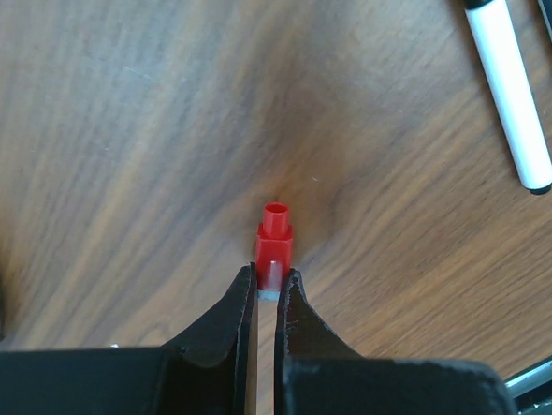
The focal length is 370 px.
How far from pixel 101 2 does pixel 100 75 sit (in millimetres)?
20

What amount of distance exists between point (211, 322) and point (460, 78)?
0.334ft

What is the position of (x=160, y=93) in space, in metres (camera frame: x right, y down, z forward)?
(-0.036, -0.036, 0.117)

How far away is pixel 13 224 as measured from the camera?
149 millimetres

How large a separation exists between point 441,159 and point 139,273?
13.1cm

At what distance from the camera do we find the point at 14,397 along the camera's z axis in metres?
0.031

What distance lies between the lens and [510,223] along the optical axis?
0.140 m

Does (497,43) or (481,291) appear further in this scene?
(481,291)

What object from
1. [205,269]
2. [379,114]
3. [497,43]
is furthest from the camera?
[205,269]

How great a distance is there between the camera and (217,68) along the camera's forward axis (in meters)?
0.112

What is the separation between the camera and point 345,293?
165mm

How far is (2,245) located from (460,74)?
0.186 meters

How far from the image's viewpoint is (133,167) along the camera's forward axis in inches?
5.20

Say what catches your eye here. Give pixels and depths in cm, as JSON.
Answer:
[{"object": "small red pen cap", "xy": [274, 232], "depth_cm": 12.8}]

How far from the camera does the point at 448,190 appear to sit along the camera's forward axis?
0.436ft

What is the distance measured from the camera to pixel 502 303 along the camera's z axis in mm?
166

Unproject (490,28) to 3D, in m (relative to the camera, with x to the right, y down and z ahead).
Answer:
(0.057, -0.047, 0.094)

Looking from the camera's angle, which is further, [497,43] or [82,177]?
[82,177]
